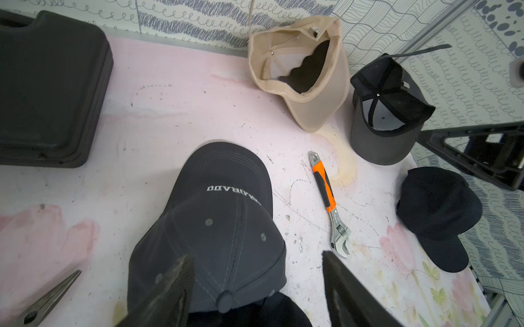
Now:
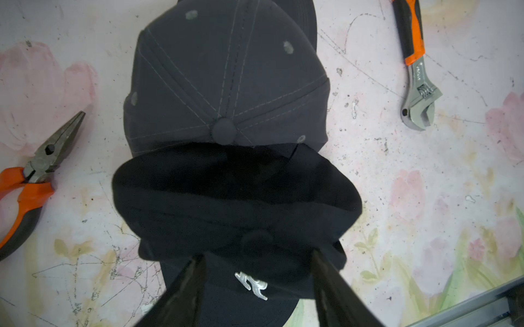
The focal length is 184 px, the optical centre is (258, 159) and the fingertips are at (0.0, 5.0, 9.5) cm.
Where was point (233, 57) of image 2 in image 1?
[234, 251]
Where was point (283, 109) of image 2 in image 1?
[260, 278]
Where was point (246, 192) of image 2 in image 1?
out of view
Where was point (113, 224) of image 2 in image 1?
out of view
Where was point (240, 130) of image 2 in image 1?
[235, 298]
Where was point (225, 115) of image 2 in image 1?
[226, 289]
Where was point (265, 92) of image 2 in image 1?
[251, 269]
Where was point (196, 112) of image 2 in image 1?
[207, 290]
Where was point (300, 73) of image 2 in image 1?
[270, 251]
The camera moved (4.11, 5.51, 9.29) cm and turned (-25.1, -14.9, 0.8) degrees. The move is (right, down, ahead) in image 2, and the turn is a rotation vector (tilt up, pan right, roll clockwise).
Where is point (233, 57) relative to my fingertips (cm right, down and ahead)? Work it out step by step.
Match in image 1: (234, 251)
Lens distortion: small, but non-square pixels can throw off triangulation
Estimated depth: about 10.6 cm
Right of the camera: about -1.4 cm
Down from the camera: about -5.5 cm
From the fingertips = (right, down, depth) - fingertips = (-1.4, -5.5, 10.6) - (0.0, 5.0, 9.5) = (-1.4, -10.5, 1.1) cm
Between the fingers? no
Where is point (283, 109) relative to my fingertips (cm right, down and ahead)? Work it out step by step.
Match in image 1: (260, 278)
Lens distortion: small, but non-square pixels can throw off triangulation
Estimated depth: about 12.3 cm
Right of the camera: about 1.7 cm
Down from the camera: about -3.1 cm
From the fingertips = (right, down, depth) - fingertips = (1.7, -3.1, 12.3) - (0.0, 5.0, 9.5) = (1.7, -8.1, 2.8) cm
Between the fingers? no
